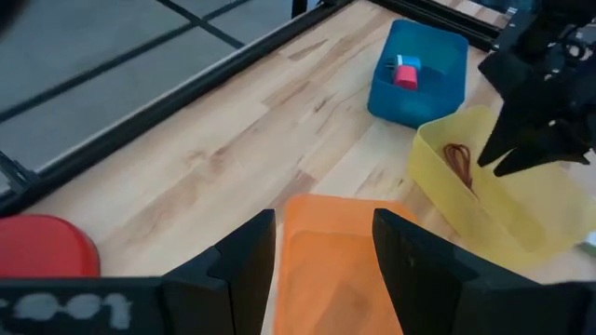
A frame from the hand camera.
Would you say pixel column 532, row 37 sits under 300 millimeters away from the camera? no
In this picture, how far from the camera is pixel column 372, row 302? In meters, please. 0.308 meters
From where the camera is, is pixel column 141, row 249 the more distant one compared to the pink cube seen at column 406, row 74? no
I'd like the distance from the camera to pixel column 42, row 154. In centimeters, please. 136.9 centimeters
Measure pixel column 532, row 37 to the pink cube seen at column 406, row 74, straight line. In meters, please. 0.288 meters
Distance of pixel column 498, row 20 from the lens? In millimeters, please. 680 millimeters
